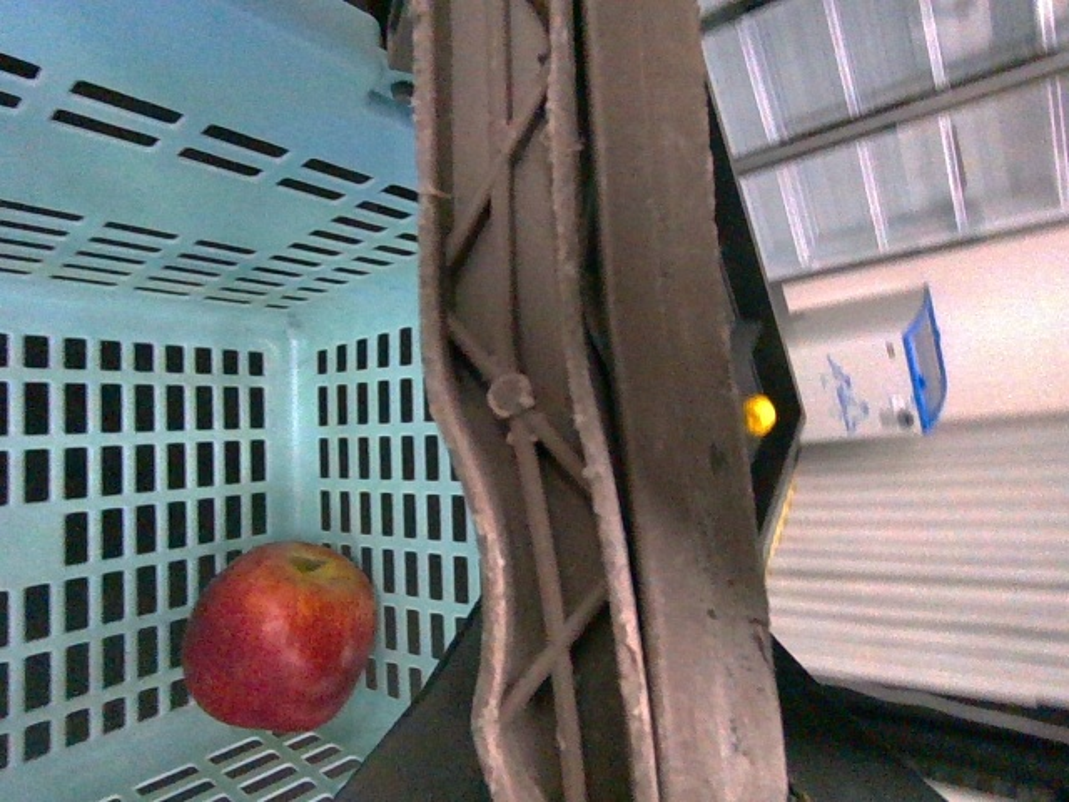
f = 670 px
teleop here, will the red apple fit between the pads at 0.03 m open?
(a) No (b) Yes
(a) No

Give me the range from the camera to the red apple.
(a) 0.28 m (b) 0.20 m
(a) 0.28 m

